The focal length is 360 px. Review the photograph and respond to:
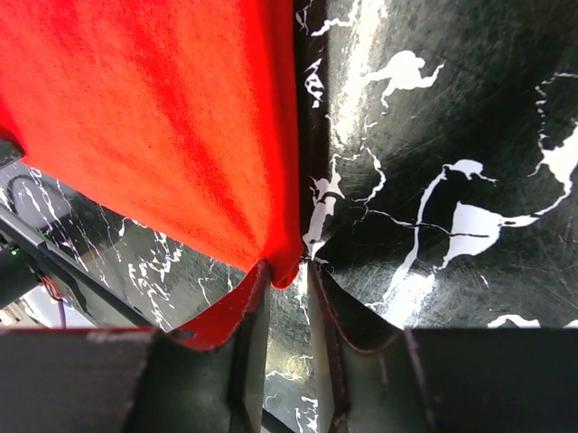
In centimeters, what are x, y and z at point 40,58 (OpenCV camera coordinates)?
(-11.3, -7.3, 15.7)

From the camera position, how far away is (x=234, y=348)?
0.076 meters

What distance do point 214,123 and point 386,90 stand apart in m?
0.057

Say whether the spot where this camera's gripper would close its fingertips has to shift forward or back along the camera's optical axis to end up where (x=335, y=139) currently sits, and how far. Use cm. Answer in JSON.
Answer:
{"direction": "back", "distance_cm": 3.9}

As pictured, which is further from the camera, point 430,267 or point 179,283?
point 179,283

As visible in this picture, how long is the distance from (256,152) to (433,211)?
57 mm

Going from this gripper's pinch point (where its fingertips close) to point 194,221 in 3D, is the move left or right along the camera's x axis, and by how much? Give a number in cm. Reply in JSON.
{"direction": "left", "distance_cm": 4.3}

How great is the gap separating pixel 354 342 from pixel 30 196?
0.376 metres

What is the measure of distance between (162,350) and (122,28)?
11.9 cm

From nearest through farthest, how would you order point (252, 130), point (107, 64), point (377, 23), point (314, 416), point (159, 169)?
point (377, 23) → point (252, 130) → point (107, 64) → point (159, 169) → point (314, 416)

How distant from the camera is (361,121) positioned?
101 mm

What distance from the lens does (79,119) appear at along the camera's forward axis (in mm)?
168

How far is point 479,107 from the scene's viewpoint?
3.25 inches

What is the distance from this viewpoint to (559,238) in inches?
3.50

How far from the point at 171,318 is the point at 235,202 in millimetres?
203

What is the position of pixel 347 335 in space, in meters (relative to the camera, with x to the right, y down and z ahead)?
(0.011, 0.024, 0.074)

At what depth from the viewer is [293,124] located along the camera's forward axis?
10.9 centimetres

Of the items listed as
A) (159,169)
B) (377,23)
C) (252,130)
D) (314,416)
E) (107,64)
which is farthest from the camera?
(314,416)

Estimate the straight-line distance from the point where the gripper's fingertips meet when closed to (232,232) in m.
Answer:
0.028

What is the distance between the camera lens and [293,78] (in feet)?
0.337

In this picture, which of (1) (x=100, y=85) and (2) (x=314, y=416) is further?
(2) (x=314, y=416)

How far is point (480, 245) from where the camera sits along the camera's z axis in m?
0.102

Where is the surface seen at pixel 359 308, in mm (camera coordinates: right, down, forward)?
(17, 23, 91)

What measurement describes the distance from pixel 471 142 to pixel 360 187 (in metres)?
0.036

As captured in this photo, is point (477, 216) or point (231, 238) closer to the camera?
point (477, 216)

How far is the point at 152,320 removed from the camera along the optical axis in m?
0.335

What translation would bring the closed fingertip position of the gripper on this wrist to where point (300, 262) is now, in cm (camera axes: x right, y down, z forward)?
(0.5, -0.1, 0.6)
